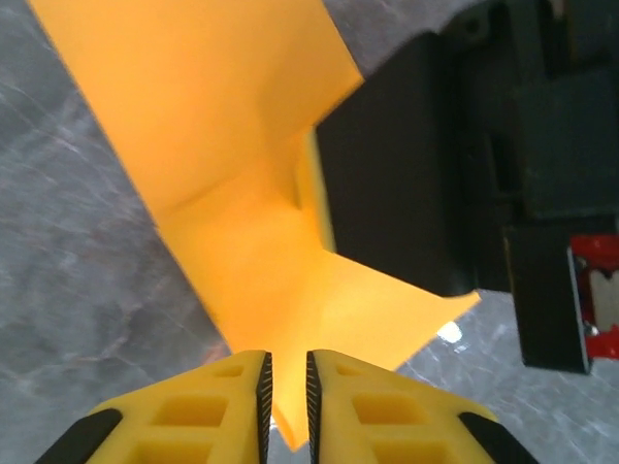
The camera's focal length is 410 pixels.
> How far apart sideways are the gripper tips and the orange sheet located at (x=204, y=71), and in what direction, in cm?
3.0 cm to the left
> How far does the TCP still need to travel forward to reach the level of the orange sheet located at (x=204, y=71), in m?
0.082 m
